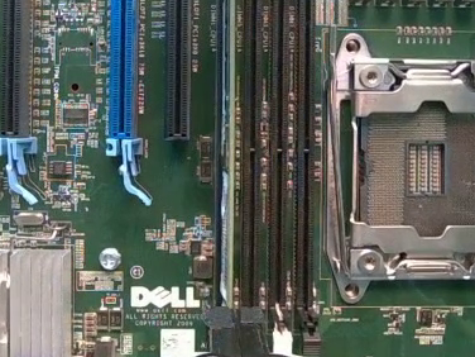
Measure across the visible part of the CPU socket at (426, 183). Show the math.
True size ~ 8.4 cm
Edge pixels: (425, 60), (427, 279)
Size in pixels = sqrt((427 - 425)**2 + (279 - 60)**2) = 219 px
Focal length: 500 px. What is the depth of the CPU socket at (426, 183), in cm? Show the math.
Depth = focal length * true size / size in pixels = 500 * 8.4 / 219 = 19.2 cm
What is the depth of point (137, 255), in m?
0.193
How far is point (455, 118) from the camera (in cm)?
19.3
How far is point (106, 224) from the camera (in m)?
0.193
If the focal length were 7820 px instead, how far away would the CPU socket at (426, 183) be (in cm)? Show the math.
Depth = focal length * true size / size in pixels = 7820 * 8.4 / 219 = 299.9 cm
